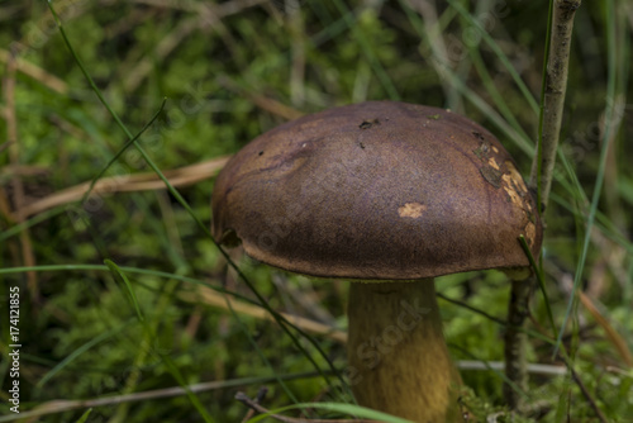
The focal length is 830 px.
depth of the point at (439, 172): 21 centimeters
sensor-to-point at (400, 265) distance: 21 centimeters
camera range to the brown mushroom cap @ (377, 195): 21 centimeters
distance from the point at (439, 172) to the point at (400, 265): 3 centimeters
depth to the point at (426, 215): 21 centimeters
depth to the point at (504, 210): 21 centimeters
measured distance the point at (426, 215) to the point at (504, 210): 2 centimeters
